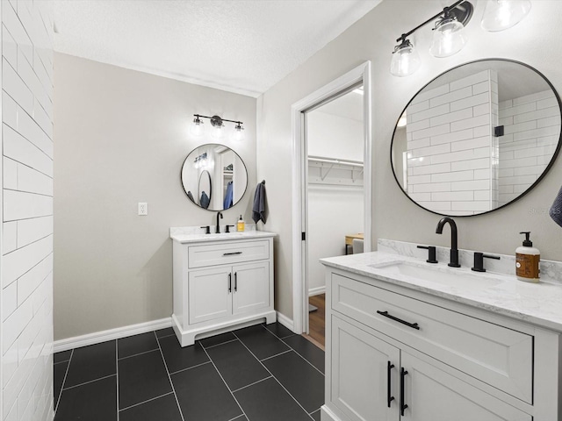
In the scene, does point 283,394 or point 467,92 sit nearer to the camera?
point 467,92

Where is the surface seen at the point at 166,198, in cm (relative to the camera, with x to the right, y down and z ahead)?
(-115, -12, 271)

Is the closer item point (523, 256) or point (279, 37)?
point (523, 256)

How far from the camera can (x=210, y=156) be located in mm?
2941

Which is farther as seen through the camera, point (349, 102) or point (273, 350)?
point (349, 102)

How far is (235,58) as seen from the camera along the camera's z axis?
7.98 ft

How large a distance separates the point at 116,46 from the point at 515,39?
8.77ft

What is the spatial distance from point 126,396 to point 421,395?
1725 mm

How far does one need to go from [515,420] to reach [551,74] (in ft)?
4.17

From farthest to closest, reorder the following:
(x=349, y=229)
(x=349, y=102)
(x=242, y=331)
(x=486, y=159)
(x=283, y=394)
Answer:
1. (x=349, y=229)
2. (x=349, y=102)
3. (x=242, y=331)
4. (x=283, y=394)
5. (x=486, y=159)

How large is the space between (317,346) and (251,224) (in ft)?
4.92

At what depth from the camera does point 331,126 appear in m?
3.79

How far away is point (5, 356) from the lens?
77cm

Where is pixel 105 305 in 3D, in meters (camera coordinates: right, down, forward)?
(-1.60, 0.87, 2.46)

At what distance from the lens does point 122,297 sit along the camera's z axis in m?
2.53

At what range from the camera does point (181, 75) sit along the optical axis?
2.72 metres

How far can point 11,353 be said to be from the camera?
826mm

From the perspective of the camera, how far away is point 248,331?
2.58 metres

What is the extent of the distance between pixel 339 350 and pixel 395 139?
126cm

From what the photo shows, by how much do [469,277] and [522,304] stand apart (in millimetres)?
421

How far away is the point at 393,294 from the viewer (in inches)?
44.3

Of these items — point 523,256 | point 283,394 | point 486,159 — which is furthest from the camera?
point 283,394

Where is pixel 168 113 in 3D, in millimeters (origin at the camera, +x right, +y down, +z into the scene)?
(-1138, -978, 2717)
